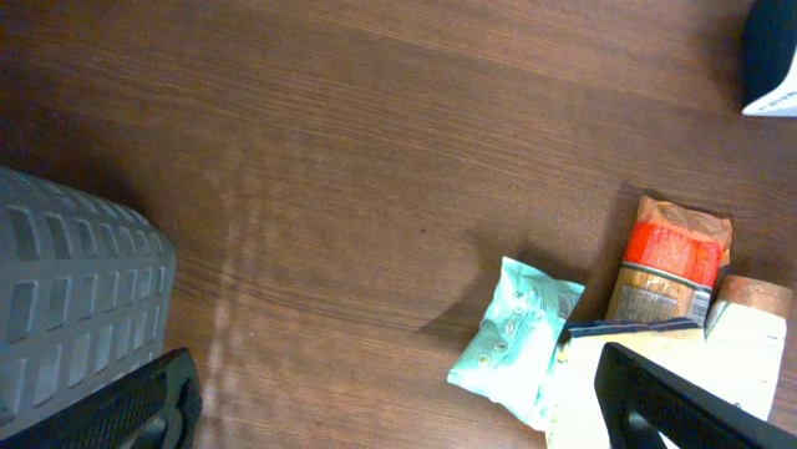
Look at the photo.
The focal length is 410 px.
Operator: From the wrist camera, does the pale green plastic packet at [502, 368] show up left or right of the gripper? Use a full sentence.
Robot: To center on the pale green plastic packet at [502, 368], the arm must translate right.
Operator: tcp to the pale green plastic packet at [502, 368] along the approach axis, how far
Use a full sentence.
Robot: Along where the gripper points, the separation between its tips and the pale green plastic packet at [502, 368] is 0.176 meters.
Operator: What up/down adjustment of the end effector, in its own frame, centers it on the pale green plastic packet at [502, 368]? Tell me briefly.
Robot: Shift 0.180 meters down.
